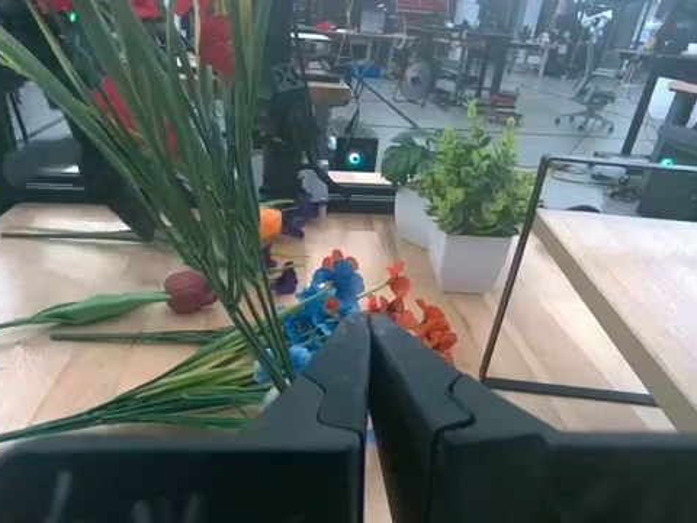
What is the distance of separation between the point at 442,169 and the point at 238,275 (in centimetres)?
33.4

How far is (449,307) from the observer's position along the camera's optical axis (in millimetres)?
462

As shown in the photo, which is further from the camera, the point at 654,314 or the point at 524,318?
the point at 524,318

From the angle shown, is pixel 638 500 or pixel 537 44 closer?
pixel 638 500

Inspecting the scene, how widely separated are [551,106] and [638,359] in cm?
452.3

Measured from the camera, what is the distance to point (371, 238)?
1.916 feet

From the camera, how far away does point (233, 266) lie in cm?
16.7

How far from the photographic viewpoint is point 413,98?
4154mm

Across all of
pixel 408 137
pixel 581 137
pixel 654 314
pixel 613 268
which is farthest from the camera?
pixel 581 137

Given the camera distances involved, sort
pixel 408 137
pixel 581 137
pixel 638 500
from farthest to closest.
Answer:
1. pixel 581 137
2. pixel 408 137
3. pixel 638 500

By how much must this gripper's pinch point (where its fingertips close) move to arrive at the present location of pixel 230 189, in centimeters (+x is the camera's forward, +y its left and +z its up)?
(5.4, 4.7, 4.3)

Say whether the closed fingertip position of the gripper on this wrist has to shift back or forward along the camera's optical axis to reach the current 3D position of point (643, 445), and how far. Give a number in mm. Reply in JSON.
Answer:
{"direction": "back", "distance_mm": 74}

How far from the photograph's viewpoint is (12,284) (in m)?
0.428

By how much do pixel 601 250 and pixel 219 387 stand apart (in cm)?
24.1

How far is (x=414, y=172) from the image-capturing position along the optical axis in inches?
20.57

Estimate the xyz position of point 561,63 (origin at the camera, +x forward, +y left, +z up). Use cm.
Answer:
(407.5, -181.7, 169.7)

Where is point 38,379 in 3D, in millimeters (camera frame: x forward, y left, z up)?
(325, 222, -85)

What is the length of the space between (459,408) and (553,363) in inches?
14.71

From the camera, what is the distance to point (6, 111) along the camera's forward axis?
0.551m

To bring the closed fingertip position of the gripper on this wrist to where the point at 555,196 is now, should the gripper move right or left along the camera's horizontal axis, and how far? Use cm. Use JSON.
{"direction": "right", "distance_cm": 12.3}

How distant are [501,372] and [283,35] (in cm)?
43.9

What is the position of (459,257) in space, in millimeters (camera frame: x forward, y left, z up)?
(462, -107, 4)

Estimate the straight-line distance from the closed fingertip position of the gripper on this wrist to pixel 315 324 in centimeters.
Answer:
23.9

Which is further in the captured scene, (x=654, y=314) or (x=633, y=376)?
(x=633, y=376)

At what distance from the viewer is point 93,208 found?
0.590 metres

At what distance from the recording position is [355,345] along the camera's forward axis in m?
0.086

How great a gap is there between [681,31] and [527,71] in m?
1.089
